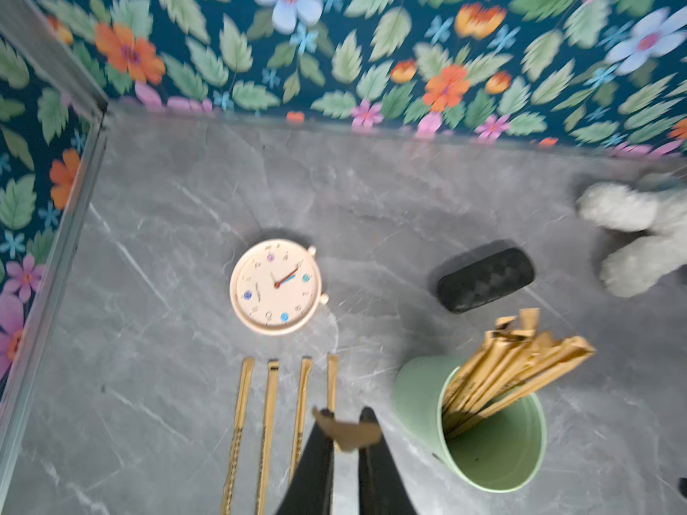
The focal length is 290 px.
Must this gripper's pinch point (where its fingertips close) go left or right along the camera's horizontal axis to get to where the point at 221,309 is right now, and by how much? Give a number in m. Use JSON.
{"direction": "left", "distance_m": 0.176}

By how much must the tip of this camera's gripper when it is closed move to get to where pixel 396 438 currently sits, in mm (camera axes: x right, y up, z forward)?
(70, -179, 291)

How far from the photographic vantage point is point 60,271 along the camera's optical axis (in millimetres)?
420

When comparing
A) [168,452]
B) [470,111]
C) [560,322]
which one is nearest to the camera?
[168,452]

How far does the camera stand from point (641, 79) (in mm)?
451

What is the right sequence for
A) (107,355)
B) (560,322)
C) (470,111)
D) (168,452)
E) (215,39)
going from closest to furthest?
(168,452)
(107,355)
(215,39)
(560,322)
(470,111)

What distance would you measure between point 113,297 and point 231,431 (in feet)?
0.788

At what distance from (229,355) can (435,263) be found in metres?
0.335

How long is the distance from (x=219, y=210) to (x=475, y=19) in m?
0.447

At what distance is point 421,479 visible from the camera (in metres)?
0.374

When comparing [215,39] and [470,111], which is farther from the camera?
[470,111]

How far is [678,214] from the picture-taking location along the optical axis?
43.4 cm

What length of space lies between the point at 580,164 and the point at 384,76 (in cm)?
42.6

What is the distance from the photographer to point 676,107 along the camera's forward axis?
0.497 meters

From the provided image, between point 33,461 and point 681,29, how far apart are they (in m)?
0.983

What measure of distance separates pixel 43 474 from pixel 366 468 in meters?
0.490

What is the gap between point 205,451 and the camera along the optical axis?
365 mm

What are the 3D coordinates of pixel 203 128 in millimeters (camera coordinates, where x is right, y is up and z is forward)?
(-242, 211, 510)

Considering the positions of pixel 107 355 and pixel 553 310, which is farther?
pixel 553 310

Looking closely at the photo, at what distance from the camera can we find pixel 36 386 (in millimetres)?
373

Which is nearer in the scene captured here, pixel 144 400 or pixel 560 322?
pixel 144 400

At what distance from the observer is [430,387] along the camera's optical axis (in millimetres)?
289

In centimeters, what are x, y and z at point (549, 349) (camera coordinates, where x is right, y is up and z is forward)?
(16.2, -6.8, 22.2)

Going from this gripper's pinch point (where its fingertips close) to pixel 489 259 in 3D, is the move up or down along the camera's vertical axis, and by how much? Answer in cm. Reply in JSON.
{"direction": "up", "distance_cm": 4.8}

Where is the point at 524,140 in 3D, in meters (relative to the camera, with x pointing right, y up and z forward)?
(0.362, 0.218, 0.565)

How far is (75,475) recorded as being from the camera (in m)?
0.348

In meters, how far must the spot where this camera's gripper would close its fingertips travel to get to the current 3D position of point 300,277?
0.325
